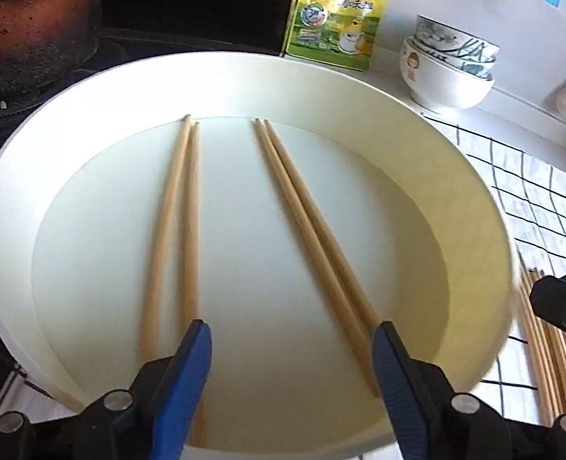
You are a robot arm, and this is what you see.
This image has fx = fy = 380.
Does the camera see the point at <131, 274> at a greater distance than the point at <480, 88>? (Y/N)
N
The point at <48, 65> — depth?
24.1 centimeters
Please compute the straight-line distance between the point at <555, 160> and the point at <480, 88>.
20.6 centimeters
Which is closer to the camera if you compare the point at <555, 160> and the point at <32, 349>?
the point at <32, 349>
